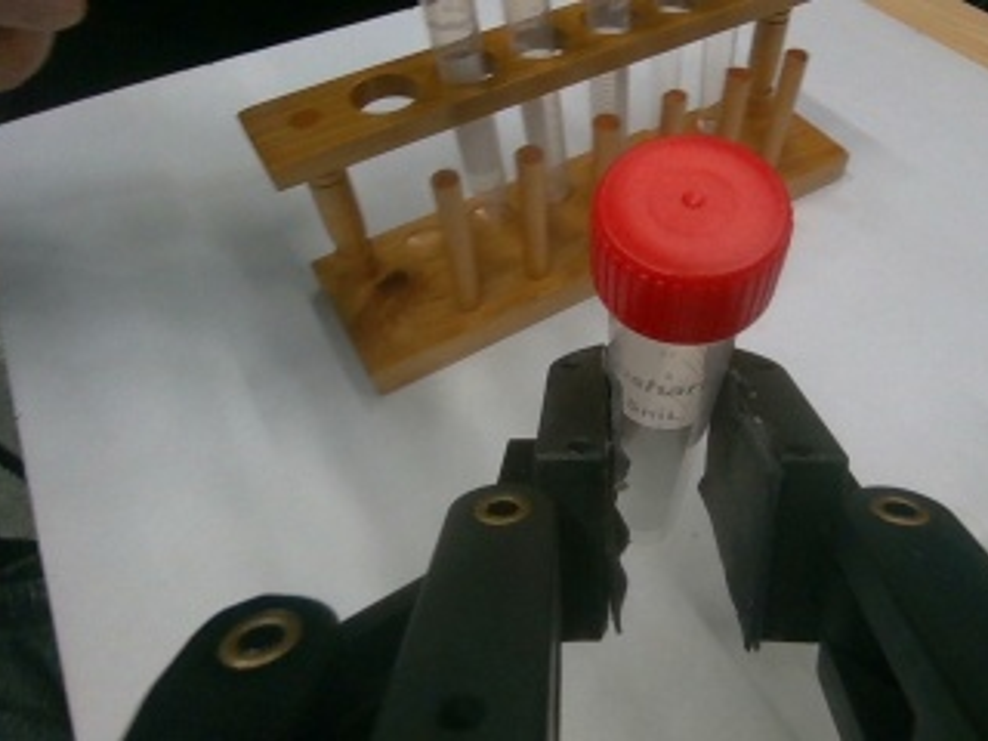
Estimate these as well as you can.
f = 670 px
Question: Tell me how wide the red cap seen at x=693, y=202 is.
Answer: 1.5 centimeters.

Question: Compute the norm of the vector from the wooden rack seen at x=443, y=285 to the red cap seen at x=693, y=202.
Answer: 22.3 centimeters.

Question: the depth at the red cap seen at x=693, y=202?
Answer: 5.4 centimeters.

